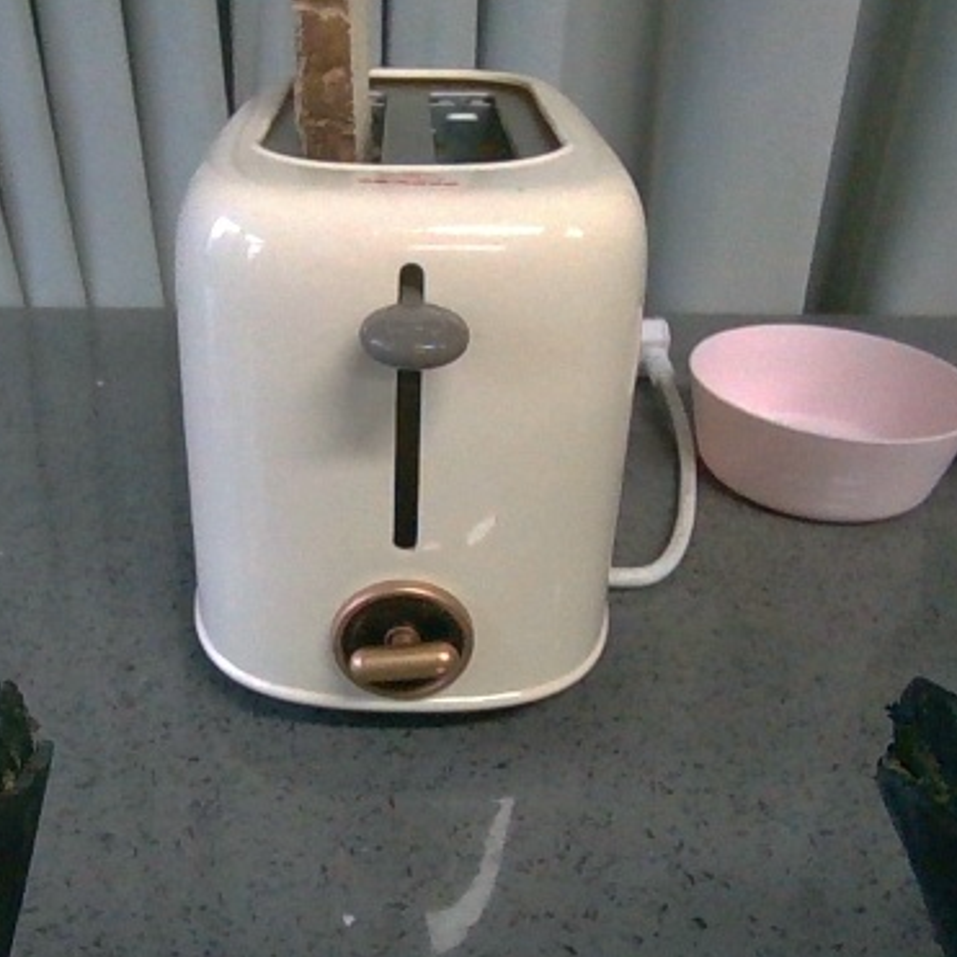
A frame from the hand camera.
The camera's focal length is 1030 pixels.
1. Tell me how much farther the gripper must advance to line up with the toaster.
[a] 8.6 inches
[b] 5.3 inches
b
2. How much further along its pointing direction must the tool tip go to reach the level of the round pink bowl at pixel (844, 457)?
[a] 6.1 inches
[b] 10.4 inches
b
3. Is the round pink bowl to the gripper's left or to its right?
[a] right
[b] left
a
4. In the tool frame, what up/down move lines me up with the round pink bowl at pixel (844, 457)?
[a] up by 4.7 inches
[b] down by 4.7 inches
b
